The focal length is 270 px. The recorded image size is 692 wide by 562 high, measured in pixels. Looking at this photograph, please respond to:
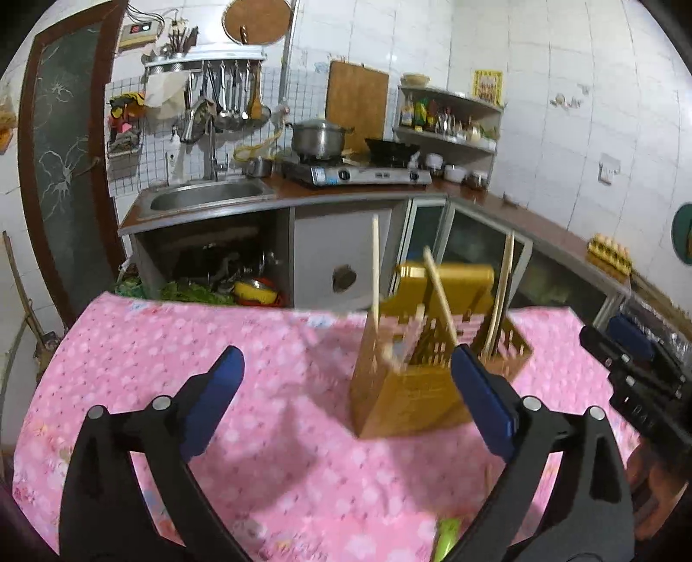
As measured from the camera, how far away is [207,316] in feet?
1.181

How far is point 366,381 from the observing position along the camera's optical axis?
0.746 feet

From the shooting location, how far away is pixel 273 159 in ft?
4.106

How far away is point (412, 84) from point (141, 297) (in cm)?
192.9

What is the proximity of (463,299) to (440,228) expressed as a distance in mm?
1310

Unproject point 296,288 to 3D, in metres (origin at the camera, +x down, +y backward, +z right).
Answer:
(0.056, -1.173, -0.221)

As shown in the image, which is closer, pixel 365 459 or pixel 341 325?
pixel 365 459

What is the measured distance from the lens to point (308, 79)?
1.171 m

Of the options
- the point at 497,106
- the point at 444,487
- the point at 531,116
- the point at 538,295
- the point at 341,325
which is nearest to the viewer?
the point at 444,487

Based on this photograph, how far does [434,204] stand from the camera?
1335 millimetres

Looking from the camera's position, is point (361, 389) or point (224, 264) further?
point (224, 264)

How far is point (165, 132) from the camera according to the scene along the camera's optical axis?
0.933 meters

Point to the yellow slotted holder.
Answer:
(407, 389)

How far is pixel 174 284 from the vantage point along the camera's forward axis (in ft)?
3.333

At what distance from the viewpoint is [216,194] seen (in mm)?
959

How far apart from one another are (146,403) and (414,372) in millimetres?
296

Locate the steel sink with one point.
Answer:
(208, 197)

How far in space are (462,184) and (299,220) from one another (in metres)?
1.298

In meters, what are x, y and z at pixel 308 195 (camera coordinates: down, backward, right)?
(-0.294, -0.947, -0.137)

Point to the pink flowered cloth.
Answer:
(268,454)
